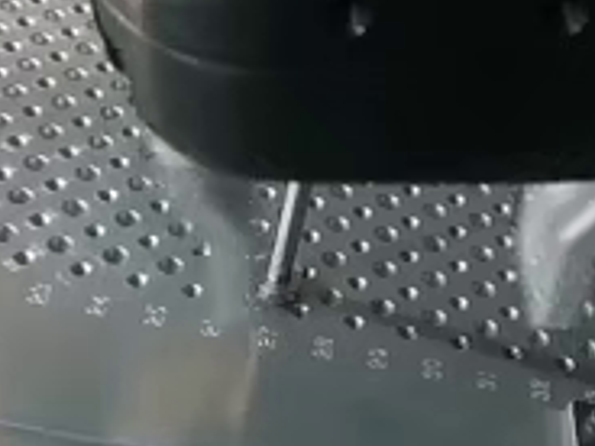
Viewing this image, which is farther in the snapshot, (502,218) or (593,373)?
(502,218)

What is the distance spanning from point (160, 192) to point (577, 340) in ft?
0.56

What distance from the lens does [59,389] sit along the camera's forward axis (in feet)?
1.03

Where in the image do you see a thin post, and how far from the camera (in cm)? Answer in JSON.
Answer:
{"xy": [279, 244], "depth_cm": 34.4}

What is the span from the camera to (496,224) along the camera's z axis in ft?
1.34

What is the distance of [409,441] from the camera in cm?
32.2

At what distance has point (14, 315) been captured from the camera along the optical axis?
33.1 centimetres

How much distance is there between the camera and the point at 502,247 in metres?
0.40

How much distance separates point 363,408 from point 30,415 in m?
0.11

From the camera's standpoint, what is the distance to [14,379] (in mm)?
313

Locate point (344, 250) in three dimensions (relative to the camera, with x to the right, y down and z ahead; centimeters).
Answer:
(1.8, 1.1, 38.1)

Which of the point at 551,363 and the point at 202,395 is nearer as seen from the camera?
the point at 202,395

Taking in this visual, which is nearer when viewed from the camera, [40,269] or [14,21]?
[40,269]

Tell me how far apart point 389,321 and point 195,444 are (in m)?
0.09

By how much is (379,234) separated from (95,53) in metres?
0.15

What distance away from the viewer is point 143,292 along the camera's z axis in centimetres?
34.8

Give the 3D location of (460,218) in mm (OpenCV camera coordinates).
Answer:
(68, -2, 407)

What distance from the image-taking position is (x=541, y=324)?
359 millimetres
